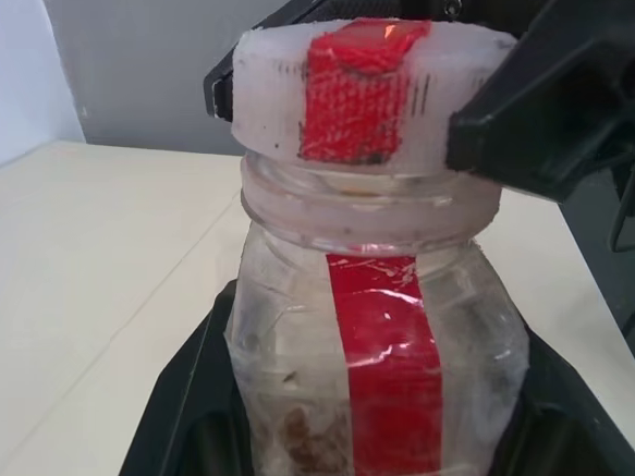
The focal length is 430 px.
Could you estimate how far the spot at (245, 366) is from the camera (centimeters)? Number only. 6.2
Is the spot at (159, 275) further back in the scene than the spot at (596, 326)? Yes
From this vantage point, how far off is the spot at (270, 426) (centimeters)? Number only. 6.1
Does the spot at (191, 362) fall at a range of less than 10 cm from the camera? Yes
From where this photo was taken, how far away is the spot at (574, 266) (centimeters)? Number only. 40.5
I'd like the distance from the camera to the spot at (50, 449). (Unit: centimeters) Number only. 25.8
